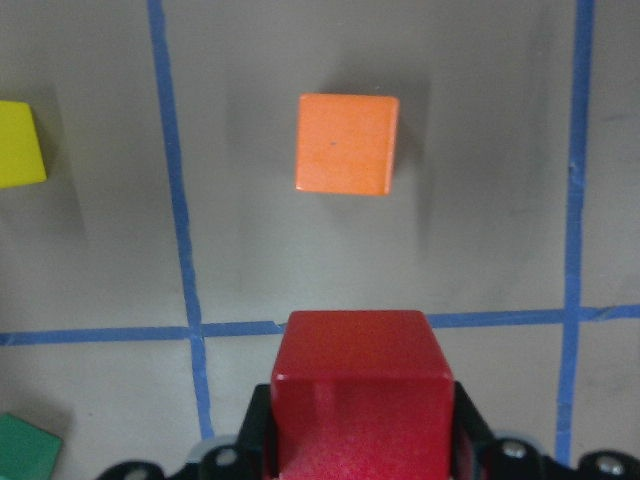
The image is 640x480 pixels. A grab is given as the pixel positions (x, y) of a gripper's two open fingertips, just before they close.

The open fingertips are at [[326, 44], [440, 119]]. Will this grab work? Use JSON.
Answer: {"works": false, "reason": "slips"}

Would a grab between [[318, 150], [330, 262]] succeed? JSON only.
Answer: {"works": false, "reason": "finger_hits_object"}

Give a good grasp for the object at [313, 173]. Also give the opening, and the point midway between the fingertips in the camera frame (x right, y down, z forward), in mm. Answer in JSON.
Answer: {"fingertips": [[284, 141], [411, 146]], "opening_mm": 72, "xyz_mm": [12, -52, 261]}

